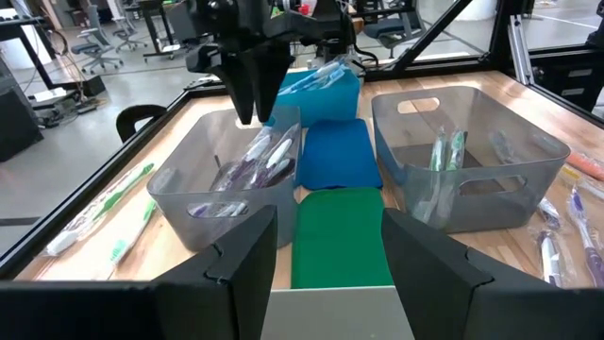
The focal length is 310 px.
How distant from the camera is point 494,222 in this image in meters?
0.294

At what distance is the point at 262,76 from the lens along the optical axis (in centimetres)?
33.7

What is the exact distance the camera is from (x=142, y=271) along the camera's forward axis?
1.017 feet

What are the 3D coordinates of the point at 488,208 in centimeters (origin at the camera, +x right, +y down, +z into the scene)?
(17.2, 3.2, 28.3)

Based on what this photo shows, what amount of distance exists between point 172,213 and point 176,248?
0.068 meters

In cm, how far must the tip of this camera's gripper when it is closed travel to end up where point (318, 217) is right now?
23.6

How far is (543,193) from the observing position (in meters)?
0.273

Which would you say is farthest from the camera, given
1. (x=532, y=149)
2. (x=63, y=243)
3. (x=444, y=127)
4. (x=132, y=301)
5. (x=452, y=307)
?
(x=444, y=127)

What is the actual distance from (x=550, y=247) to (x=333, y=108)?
363mm

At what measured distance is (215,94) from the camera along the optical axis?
2.492ft

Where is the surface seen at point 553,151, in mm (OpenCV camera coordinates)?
(235, -21, 286)

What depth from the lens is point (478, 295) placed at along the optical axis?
0.188 ft

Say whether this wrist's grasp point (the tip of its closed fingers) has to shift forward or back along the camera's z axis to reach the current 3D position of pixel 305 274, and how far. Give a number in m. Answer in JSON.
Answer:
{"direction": "forward", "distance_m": 0.174}

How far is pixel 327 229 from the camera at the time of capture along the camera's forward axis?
1.071 feet

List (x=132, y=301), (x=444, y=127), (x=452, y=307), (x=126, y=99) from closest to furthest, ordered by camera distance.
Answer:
(x=132, y=301) → (x=452, y=307) → (x=444, y=127) → (x=126, y=99)

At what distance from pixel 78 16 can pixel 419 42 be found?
5628 millimetres

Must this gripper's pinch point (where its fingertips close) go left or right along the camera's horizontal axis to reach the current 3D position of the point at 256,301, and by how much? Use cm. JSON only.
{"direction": "left", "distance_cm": 2.2}

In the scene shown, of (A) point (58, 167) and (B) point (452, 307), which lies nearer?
(B) point (452, 307)

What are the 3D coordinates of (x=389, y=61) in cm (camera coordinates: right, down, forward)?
(20.4, -26.8, 73.3)

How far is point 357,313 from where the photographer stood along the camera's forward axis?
6.75 inches

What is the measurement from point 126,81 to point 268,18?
16.406ft

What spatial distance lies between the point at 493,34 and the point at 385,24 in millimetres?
1830

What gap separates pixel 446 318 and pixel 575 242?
30.6 cm

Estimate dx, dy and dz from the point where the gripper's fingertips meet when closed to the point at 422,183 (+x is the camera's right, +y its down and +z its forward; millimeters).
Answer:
(98, -10, 170)

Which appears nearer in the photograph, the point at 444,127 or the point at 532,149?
the point at 532,149

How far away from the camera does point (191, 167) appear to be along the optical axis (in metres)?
0.374

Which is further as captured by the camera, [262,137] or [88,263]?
[262,137]
